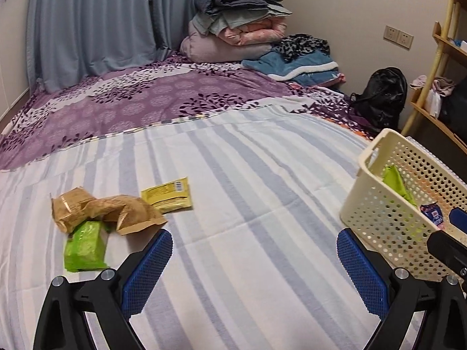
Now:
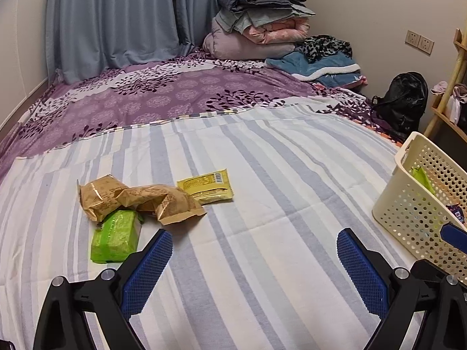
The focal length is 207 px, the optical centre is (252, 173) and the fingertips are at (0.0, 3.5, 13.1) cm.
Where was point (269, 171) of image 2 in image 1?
[232, 177]
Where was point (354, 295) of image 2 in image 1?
[317, 303]
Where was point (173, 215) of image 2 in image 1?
[132, 225]
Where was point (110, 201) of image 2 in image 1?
[78, 213]
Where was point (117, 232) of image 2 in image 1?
[85, 242]
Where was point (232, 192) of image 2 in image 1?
[191, 200]
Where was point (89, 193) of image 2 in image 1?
[59, 205]
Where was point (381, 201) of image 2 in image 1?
[347, 204]
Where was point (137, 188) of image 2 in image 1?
[100, 200]
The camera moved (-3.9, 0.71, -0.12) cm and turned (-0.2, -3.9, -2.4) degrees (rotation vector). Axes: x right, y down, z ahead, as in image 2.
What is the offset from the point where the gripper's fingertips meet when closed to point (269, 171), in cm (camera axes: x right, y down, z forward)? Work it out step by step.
Match in image 1: (232, 177)
Lens distortion: small
With the camera's turn undone = (232, 177) rotated by (0.2, 3.9, 2.4) degrees = (246, 176)
Disparity in x = 246 − 269 = -23 px
Pixels from centre = 246 − 252 = -6 px
Depth = (focal length × move right − pixels from centre × move ahead) / disparity = (207 × (-3.9) − (-6) × (-0.12)) / (-23) = (-807.3 − 0.72) / (-23) = -808.02 / (-23) = 35.1 cm
Right of the camera = (x − centre x) × depth / focal length = (269 − 252) × 35.1 / 207 = 2.9 cm
Down from the camera = (y − centre y) × depth / focal length = (171 − 173) × 35.1 / 207 = -0.3 cm
Offset = (right, down, depth) − fingertips = (2.9, -0.3, 35.1) − (0.0, 3.5, 13.1) = (2.9, -3.8, 22.0) cm
Is that point where the fingertips would close? no
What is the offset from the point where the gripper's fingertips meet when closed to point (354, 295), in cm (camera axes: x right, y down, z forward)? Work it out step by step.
Match in image 1: (317, 303)
Lens distortion: too large to triangulate
Depth ≈ 18.9 cm
Right of the camera ≈ 11.9 cm
Down from the camera ≈ 14.3 cm
Offset = (right, down, depth) − fingertips = (11.9, 14.3, 18.9) − (0.0, 3.5, 13.1) = (11.9, 10.8, 5.8) cm
Is that point where the fingertips would close? no
